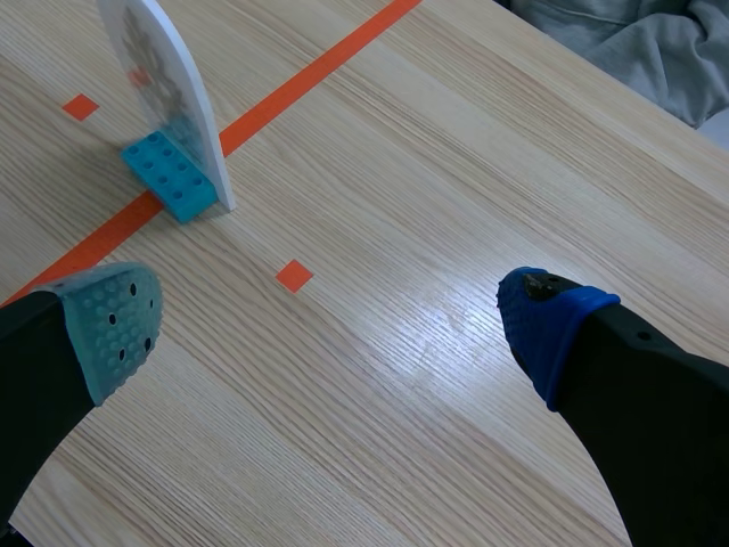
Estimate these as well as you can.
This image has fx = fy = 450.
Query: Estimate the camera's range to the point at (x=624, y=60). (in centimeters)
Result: Approximately 61.9 centimeters.
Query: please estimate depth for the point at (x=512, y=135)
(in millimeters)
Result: Approximately 412 millimeters.
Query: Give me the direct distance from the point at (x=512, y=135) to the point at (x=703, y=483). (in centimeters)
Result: Approximately 39.4 centimeters.
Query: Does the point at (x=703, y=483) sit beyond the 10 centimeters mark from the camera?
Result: Nope.
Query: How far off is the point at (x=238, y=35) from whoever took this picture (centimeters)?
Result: Approximately 40.1 centimeters.
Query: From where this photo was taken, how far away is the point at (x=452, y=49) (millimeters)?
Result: Approximately 444 millimeters.
